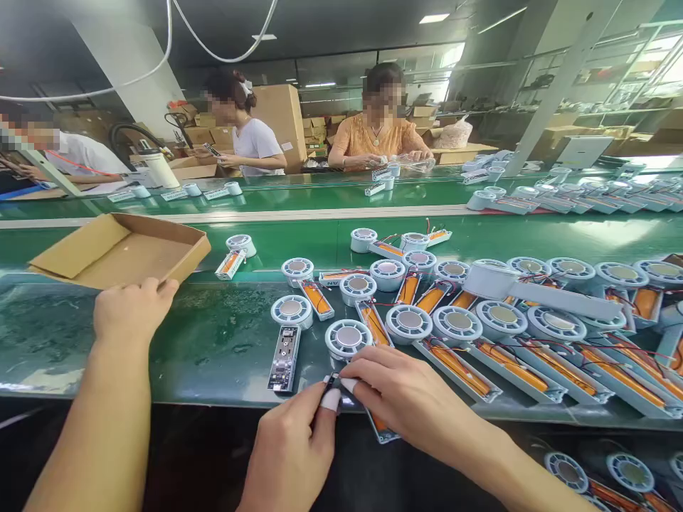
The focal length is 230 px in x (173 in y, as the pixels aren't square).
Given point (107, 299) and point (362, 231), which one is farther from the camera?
point (362, 231)

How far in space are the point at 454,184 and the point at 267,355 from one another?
1.531 meters

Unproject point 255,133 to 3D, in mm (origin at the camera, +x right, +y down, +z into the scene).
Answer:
(-476, -883, 1199)

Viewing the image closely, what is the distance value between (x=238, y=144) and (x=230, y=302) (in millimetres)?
1459

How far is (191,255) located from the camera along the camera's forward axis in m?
0.430

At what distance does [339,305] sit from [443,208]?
0.592 meters

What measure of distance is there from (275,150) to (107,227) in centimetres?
110.0

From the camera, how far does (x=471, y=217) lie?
79.0 centimetres

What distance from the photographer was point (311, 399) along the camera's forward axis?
21.6 cm

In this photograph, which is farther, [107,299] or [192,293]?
[192,293]

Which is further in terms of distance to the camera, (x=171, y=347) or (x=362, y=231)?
(x=362, y=231)

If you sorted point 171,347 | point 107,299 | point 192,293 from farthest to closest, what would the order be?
point 192,293 → point 171,347 → point 107,299

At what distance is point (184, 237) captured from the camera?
0.496 metres

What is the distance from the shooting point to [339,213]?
118.0 cm

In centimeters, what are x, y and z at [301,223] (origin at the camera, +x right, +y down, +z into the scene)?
(-23.5, -25.0, 129.3)

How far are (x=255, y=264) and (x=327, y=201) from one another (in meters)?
1.082

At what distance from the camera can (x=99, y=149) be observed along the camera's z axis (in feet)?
4.269

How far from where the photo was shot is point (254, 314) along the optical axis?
1.246ft

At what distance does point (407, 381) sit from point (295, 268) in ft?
0.905

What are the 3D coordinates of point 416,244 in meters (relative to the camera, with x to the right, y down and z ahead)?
(0.156, -0.032, 0.484)

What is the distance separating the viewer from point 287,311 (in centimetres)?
31.8

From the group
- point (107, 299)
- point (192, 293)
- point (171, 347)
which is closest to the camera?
point (107, 299)

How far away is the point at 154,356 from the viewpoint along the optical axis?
322 millimetres
